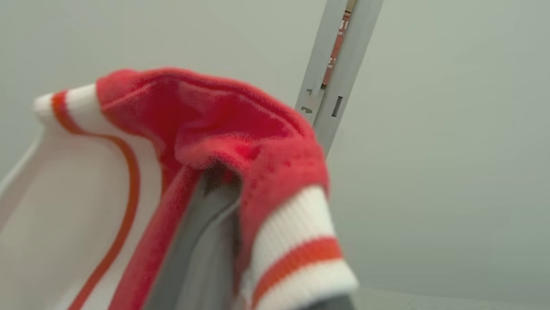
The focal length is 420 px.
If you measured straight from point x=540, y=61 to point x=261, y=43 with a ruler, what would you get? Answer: roughly 47.1 cm
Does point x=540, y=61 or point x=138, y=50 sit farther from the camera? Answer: point x=540, y=61
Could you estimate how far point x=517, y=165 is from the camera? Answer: roughly 80.7 cm
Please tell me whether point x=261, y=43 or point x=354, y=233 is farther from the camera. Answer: point x=354, y=233
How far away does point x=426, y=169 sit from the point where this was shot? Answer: roughly 77.0 cm
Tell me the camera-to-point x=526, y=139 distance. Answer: roughly 78.4 cm
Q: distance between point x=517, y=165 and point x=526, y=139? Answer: roughly 5.1 cm
